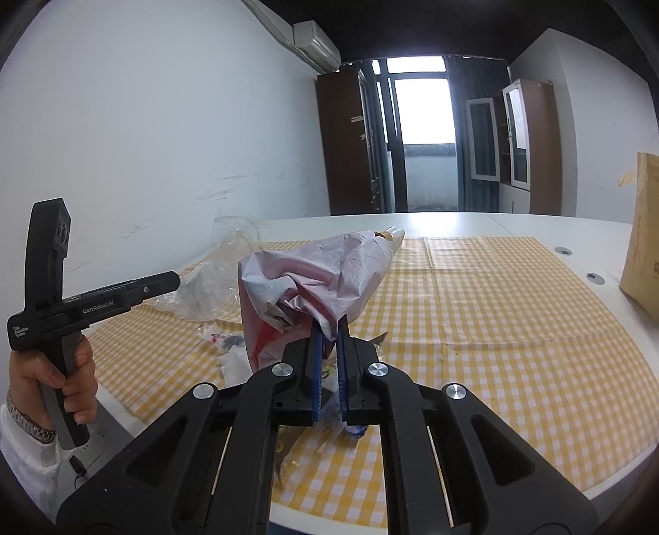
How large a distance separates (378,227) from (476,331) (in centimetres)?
66.5

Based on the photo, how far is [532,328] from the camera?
306 mm

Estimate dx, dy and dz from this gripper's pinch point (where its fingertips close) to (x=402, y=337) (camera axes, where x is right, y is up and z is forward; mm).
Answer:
(116, -81, 239)

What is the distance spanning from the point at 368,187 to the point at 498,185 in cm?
177.2

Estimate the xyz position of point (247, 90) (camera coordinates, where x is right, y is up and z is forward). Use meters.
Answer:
(-0.471, 1.017, 1.198)

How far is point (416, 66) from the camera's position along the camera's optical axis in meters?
2.543

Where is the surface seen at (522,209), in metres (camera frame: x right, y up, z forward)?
(1.933, 0.514, 1.917)

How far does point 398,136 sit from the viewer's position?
3.032 metres

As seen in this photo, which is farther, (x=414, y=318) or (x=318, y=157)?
(x=318, y=157)

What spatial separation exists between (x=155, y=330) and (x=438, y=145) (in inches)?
145.01

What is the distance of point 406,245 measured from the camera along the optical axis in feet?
2.424

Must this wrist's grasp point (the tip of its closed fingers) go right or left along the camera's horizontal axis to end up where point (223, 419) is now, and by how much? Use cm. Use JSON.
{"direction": "left", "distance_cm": 3.1}

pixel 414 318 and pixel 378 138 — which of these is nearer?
pixel 414 318

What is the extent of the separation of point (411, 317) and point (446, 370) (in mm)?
136

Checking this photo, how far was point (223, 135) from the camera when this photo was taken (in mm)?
1084

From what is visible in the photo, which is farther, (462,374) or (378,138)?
(378,138)

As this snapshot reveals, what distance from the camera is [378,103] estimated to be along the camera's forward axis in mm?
2826

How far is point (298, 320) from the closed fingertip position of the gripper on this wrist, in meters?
0.021

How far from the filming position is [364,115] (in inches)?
84.02

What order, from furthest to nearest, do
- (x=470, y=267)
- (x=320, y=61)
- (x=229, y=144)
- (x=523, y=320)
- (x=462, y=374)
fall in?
(x=320, y=61)
(x=229, y=144)
(x=470, y=267)
(x=523, y=320)
(x=462, y=374)

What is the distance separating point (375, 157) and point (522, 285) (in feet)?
8.154

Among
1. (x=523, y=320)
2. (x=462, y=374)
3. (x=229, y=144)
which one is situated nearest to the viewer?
(x=462, y=374)

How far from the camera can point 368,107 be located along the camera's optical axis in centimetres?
233.6

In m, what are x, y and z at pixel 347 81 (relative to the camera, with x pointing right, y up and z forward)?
(0.197, 1.752, 2.001)

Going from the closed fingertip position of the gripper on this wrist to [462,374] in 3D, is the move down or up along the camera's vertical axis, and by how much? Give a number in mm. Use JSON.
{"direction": "down", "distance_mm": 111}

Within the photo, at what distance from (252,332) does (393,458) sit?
94mm

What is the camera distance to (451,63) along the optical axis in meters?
2.256
